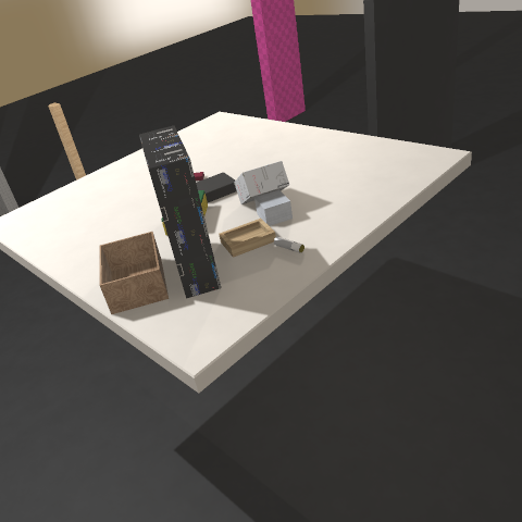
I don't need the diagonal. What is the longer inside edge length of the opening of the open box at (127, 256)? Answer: about 0.110 m
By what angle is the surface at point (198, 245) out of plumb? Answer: about 0 deg
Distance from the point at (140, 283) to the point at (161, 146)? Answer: about 0.193 m
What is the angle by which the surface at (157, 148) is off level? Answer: about 0 deg
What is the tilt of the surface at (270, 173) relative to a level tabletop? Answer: about 57 deg
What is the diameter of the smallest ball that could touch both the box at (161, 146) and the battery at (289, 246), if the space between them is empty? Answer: about 0.103 m
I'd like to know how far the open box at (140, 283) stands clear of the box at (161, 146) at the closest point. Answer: about 0.022 m
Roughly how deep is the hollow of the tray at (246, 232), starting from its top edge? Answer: about 0.011 m
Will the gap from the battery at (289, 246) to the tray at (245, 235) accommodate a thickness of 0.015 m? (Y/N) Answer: N
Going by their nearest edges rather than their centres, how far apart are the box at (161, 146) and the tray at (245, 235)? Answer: about 0.027 m
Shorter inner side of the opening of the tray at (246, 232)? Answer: about 0.042 m
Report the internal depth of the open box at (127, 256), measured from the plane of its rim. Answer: about 0.051 m
